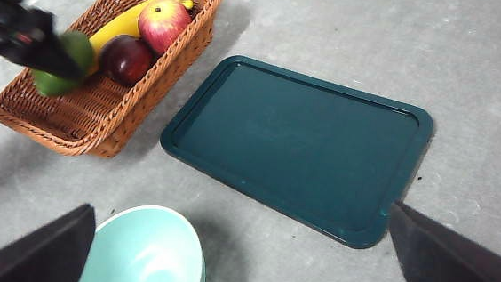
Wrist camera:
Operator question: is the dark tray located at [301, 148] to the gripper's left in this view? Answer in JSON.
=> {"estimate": false}
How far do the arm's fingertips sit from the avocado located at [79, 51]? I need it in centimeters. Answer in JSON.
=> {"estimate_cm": 42.0}
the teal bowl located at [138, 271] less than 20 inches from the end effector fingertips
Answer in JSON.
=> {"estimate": true}
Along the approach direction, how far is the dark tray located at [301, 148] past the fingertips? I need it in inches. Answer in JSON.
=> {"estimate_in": 10.8}
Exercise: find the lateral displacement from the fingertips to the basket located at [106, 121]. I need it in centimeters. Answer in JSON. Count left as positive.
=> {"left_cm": 14.3}
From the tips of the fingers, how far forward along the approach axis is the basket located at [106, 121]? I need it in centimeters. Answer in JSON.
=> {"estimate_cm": 29.1}
